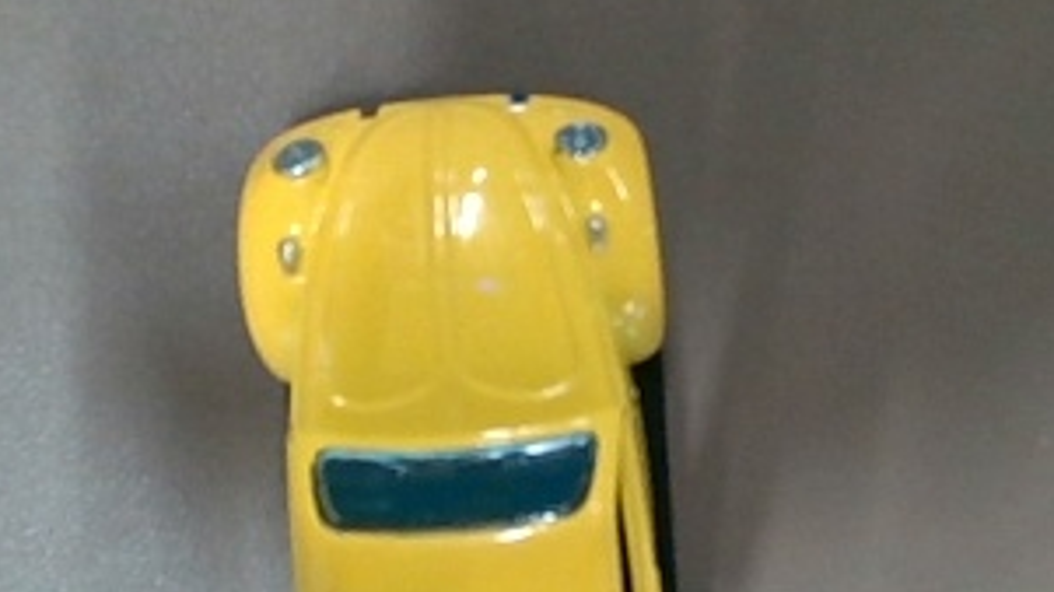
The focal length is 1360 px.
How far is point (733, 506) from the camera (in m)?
0.183
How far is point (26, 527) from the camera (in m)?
0.175
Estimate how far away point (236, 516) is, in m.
0.178
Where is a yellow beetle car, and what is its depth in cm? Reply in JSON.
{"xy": [449, 260], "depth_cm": 14.6}
